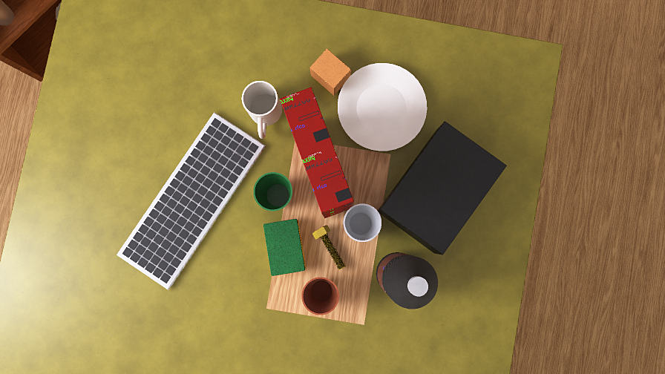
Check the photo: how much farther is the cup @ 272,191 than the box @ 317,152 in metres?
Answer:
0.27 meters
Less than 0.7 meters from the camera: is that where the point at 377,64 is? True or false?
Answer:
False
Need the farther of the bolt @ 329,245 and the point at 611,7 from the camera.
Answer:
The point at 611,7
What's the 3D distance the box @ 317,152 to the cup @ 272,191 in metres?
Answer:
0.30 meters
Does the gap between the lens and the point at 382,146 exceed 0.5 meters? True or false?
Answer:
True
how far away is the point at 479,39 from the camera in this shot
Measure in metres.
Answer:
1.25 meters
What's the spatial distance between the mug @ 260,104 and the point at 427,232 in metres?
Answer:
0.44 meters
